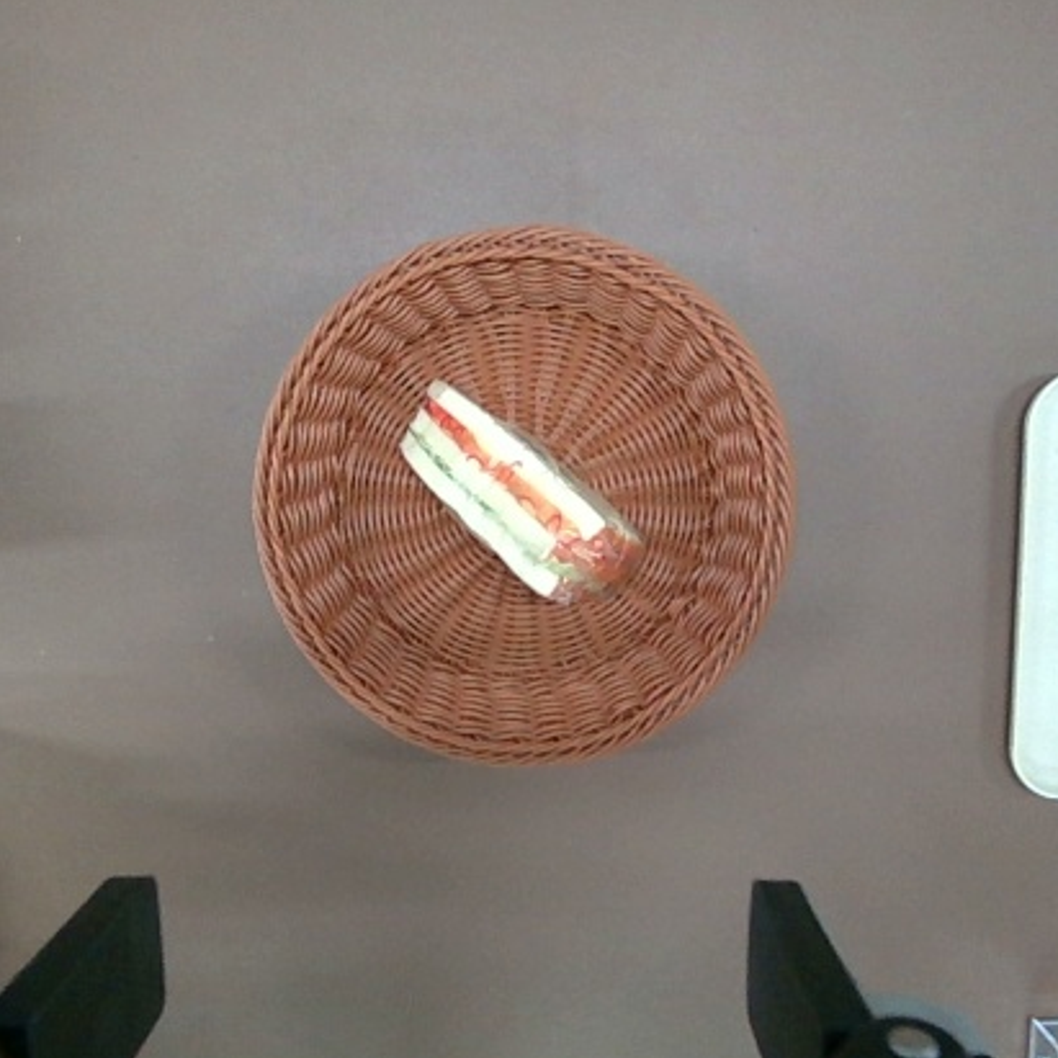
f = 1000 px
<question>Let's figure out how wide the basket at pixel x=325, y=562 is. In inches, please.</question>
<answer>roughly 11.3 in</answer>
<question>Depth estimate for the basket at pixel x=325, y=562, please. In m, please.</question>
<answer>About 0.574 m.</answer>
